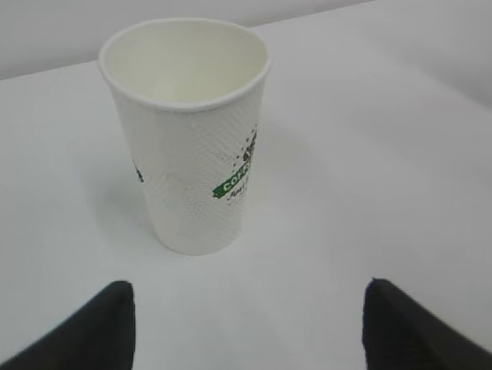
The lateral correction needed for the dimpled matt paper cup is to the left.
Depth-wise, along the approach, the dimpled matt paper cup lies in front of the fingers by 8.4 cm.
